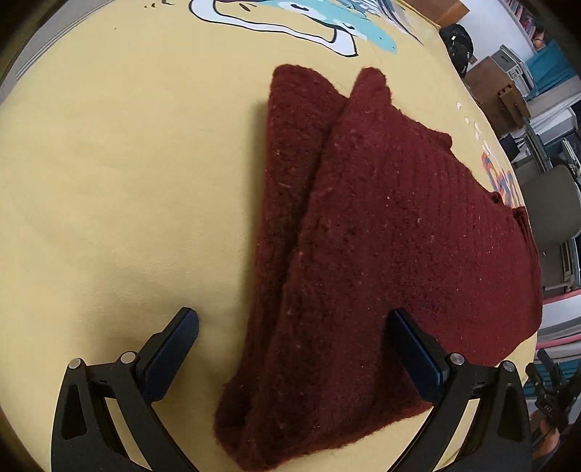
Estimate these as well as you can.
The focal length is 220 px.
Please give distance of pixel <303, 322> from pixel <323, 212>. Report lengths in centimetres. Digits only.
4.8
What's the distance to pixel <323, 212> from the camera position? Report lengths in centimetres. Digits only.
9.8
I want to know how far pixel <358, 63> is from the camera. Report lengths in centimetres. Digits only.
19.9
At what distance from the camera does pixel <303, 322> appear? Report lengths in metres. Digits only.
0.089
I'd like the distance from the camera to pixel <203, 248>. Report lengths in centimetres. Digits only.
10.6
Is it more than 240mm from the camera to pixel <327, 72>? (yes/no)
no
